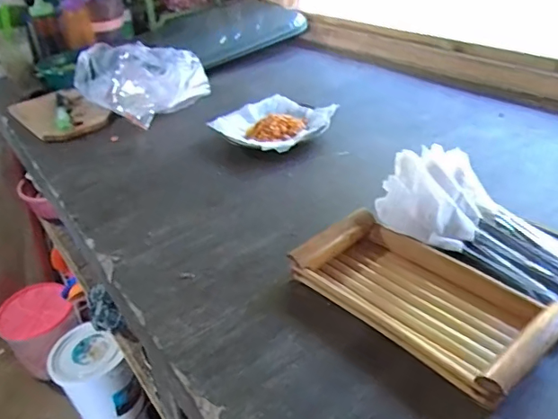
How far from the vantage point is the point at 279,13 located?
1.66 metres

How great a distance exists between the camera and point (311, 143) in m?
0.84

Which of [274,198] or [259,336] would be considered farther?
[274,198]

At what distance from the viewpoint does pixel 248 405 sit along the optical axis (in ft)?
1.47

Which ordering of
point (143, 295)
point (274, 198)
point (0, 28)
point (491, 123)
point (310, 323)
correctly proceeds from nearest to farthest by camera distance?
point (310, 323), point (143, 295), point (274, 198), point (491, 123), point (0, 28)

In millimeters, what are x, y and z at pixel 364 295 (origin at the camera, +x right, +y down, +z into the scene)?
(90, 92, 546)

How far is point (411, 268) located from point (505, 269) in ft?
0.30

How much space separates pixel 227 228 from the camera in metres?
0.67

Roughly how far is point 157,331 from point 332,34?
1.03 meters

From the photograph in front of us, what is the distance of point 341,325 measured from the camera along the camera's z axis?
20.22 inches

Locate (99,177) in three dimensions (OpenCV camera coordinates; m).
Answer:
(-0.310, -0.055, 0.852)

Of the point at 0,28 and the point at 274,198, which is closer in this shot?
the point at 274,198

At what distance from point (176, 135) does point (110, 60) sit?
260mm

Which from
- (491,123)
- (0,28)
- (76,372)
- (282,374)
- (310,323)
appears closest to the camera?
(282,374)

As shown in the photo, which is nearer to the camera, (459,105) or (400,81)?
(459,105)

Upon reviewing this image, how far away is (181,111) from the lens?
1.04 m

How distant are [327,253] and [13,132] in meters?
0.83

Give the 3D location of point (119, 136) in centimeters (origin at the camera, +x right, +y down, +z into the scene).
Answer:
(-31.3, -14.3, 96.7)

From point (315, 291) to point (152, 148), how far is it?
1.745 ft

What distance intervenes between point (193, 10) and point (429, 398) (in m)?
1.46

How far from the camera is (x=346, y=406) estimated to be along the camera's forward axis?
0.44 metres

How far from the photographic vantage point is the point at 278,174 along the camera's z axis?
76.8cm

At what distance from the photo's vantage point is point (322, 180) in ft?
2.46
